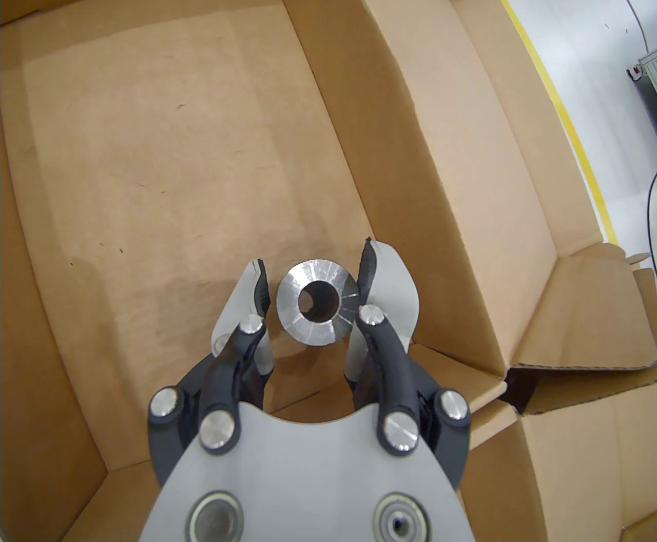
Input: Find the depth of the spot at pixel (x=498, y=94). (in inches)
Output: 9.2
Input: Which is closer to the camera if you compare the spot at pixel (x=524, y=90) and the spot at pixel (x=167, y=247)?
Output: spot at pixel (x=167, y=247)
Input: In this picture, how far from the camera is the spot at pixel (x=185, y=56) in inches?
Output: 6.1
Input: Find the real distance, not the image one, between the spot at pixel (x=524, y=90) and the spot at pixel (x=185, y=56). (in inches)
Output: 12.4
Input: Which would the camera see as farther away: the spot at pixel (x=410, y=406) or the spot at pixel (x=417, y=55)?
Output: spot at pixel (x=417, y=55)
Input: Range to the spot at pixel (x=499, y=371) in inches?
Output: 4.3
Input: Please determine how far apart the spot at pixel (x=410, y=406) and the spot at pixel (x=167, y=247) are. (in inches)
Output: 5.8
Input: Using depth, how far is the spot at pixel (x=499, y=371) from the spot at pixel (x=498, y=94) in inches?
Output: 10.7
